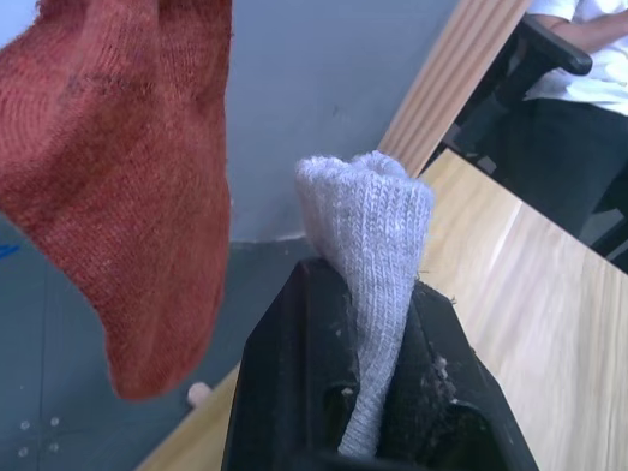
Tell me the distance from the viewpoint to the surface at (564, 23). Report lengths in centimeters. 101.8 cm
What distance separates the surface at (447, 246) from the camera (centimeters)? 37.8 cm
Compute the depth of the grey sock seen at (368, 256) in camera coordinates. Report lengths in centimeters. 7.2 cm
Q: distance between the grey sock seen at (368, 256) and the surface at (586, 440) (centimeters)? 30.0 cm
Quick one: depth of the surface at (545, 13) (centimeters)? 101.8 cm
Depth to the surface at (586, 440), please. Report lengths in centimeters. 29.0 cm
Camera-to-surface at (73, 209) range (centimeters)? 6.3 cm
